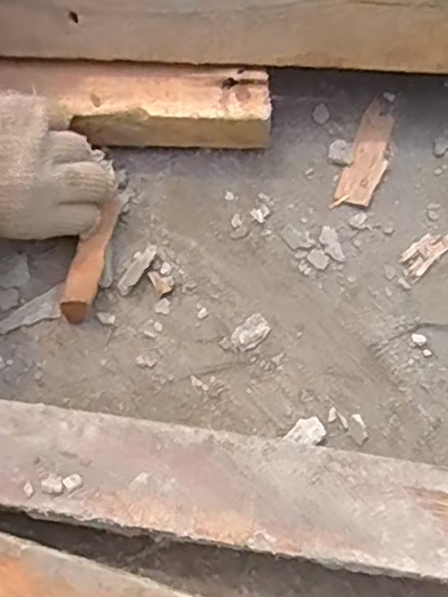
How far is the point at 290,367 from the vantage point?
45.8 centimetres

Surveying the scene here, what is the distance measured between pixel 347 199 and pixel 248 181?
76 millimetres

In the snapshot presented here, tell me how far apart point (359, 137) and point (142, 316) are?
0.712 feet

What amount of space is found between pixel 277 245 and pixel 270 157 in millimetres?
76

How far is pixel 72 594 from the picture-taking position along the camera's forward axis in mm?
321

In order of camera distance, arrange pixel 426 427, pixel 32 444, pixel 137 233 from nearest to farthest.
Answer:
pixel 32 444
pixel 426 427
pixel 137 233

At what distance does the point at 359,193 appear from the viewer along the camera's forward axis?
50.6 cm

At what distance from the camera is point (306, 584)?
1.339 ft

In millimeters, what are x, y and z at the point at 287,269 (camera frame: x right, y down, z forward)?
(46, -21, 487)

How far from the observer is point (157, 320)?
47.3 centimetres

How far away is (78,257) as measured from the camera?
46.9 centimetres

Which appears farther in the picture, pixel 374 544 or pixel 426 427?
pixel 426 427

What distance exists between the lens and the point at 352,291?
478 millimetres

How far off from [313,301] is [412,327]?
71mm

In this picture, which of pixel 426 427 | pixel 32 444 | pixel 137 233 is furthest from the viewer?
pixel 137 233

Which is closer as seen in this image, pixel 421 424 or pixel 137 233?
pixel 421 424

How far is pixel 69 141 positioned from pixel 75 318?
116mm

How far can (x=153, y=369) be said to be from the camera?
46.0 centimetres

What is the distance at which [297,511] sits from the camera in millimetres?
358

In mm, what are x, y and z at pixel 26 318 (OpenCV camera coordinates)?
(-136, 14, 472)

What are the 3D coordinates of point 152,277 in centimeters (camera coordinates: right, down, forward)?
(-4.9, -1.4, 47.7)

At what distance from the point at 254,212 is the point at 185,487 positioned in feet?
0.720

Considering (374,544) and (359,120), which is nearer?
(374,544)
